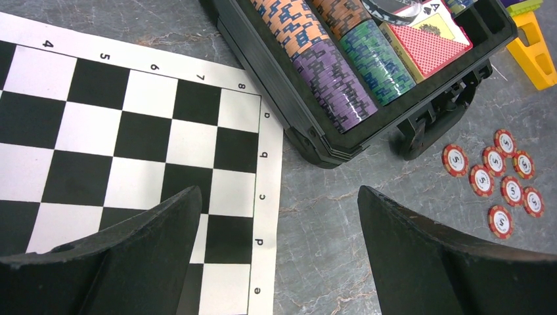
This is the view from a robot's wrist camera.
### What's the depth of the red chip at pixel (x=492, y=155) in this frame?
around 36.2 centimeters

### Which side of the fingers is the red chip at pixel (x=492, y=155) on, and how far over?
right: 27.3 centimeters

